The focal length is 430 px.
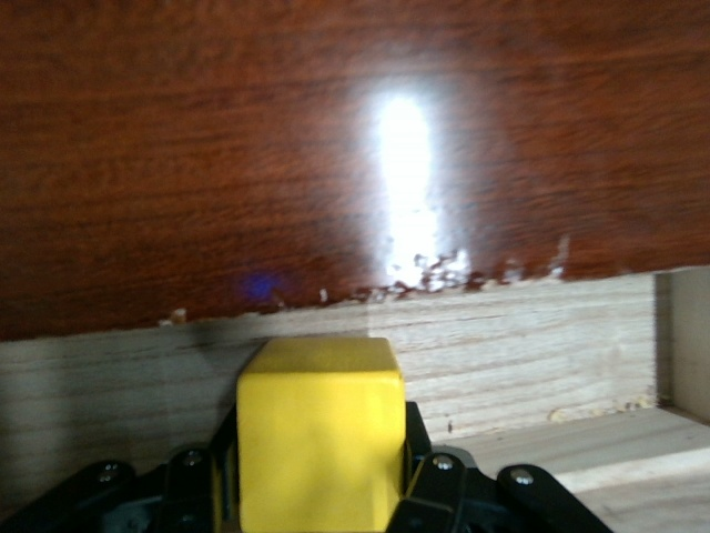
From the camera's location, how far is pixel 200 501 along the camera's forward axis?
94 millimetres

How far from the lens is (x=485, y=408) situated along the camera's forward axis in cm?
19.6

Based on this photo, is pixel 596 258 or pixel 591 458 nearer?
pixel 596 258

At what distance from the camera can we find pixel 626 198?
10.7 centimetres

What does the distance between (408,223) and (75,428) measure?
0.160 m

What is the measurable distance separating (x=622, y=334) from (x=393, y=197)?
0.170 meters

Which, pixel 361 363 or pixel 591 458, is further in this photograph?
pixel 591 458

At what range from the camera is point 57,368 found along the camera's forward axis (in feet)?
0.547

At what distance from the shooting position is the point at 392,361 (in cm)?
14.7

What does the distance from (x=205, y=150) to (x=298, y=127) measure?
0.067ft

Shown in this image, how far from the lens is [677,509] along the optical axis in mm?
154

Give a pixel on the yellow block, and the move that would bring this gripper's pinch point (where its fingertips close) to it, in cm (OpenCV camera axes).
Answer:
(320, 434), offset (-0.1, -0.8, -3.0)

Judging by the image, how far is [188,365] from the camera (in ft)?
0.573

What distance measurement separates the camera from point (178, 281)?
0.297ft

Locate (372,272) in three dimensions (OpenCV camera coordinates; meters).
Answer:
(0.003, 0.001, 0.097)

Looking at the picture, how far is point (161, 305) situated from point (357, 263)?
0.140 ft

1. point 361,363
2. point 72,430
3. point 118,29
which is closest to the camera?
point 118,29

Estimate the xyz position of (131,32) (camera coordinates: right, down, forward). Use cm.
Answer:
(-4.7, -4.9, 8.8)

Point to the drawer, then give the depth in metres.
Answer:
(533, 355), 0.199 metres
